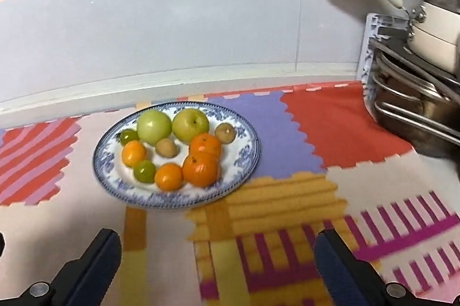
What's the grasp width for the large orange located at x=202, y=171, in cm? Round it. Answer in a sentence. For the large orange located at x=202, y=171, the width is 4 cm.
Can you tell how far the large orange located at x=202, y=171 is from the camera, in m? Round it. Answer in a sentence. Relative to the camera, the large orange located at x=202, y=171 sits at a depth of 0.30 m.
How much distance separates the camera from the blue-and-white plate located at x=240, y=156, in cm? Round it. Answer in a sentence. Measured from the camera, the blue-and-white plate located at x=240, y=156 is 35 cm away.
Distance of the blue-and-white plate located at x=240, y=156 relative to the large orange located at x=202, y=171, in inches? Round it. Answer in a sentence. The distance of the large orange located at x=202, y=171 from the blue-and-white plate located at x=240, y=156 is about 3 in.
